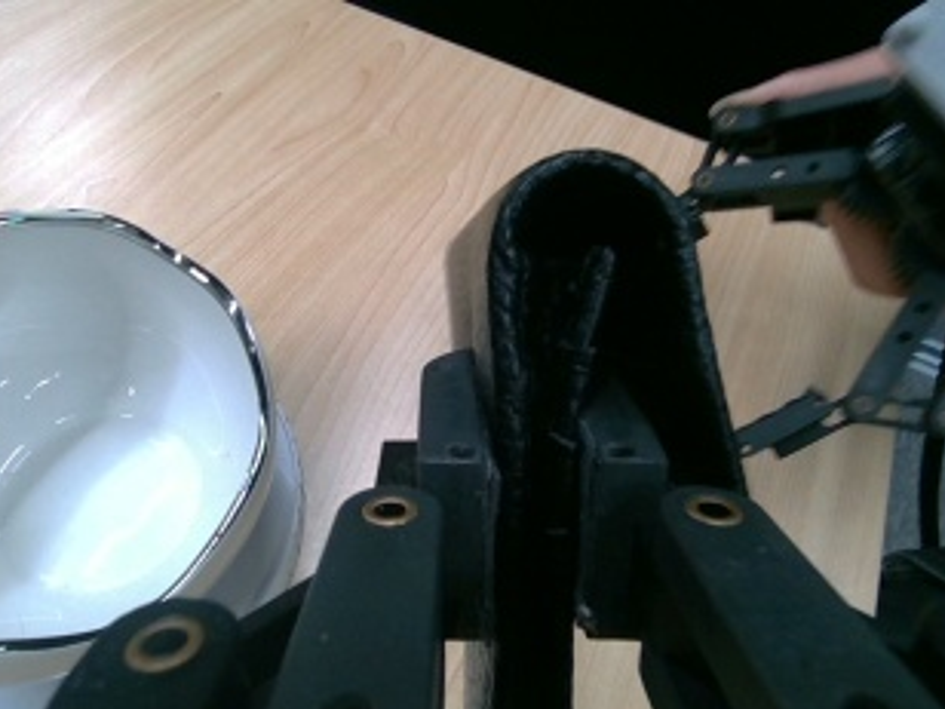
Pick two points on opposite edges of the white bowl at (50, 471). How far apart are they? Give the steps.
Physical span: about 12.9 cm
Edge pixels: (47, 213), (47, 676)
Apparent span = 676 - 213 = 463 px
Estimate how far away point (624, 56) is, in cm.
91.5
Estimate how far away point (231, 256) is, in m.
0.333
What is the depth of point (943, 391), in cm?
19.6
